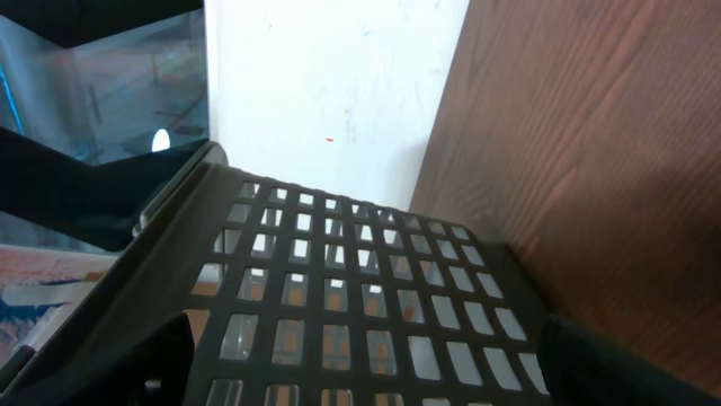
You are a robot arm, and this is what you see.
Of the point at x=374, y=143 and the point at x=694, y=279, the one with the larger depth is the point at x=374, y=143.
From the viewpoint of this photo, the point at x=503, y=23 is 362 millimeters away.
The point at x=602, y=222 appears at a camera distance of 208 millimeters.
A straight line from the point at x=346, y=118 to the point at x=312, y=52 would be 110 millimeters long.
Of the point at x=668, y=358 and the point at x=312, y=52, the shallower in depth is the point at x=668, y=358.
The depth of the point at x=346, y=118 is 584 millimeters.
